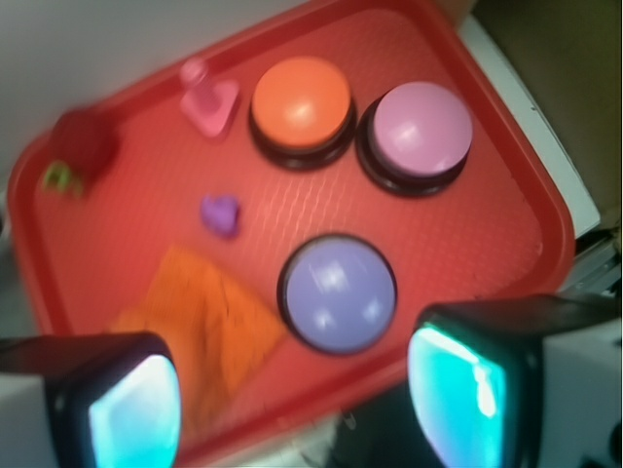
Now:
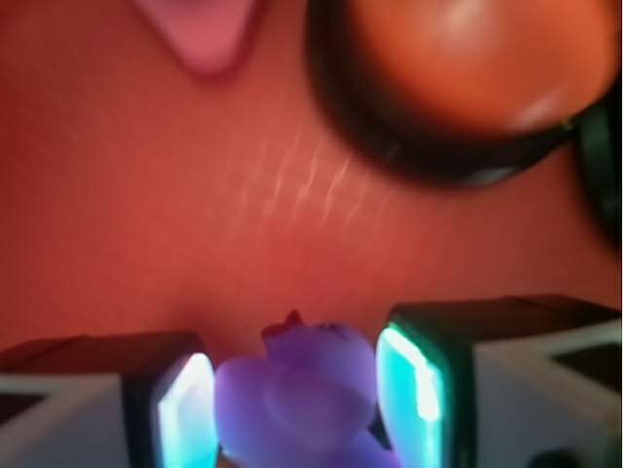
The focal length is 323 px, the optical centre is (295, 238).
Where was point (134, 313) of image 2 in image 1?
[178, 238]
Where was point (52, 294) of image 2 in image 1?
[137, 232]
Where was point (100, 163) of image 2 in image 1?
[166, 169]
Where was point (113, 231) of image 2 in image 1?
[170, 200]
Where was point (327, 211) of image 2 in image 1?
[268, 186]
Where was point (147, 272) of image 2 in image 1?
[185, 218]
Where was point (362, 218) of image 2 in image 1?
[284, 188]
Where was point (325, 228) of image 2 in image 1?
[267, 194]
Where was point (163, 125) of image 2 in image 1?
[195, 152]
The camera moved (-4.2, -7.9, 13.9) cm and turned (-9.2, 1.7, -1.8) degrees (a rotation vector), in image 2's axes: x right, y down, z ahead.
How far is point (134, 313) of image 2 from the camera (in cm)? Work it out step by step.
Same point in image 1: (178, 238)
Lens distortion: small
With the camera's turn undone = (178, 238) rotated by (9.2, -1.7, 1.8) degrees = (166, 181)
Shift in y = 181 - 313 = -132 px
Pixels from centre = 181 - 238 = -57 px
Depth = (focal length × move down - pixels from centre × move ahead) / shift = (323 × (-7.9) - (-57) × 13.9) / (-132) = (-2551.7 - (-792.3)) / (-132) = -1759.4 / (-132) = 13.3 cm
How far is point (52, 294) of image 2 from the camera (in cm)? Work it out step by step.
Same point in image 1: (137, 232)
Lens distortion: too large to triangulate
Depth by eye ≈ 13.2 cm
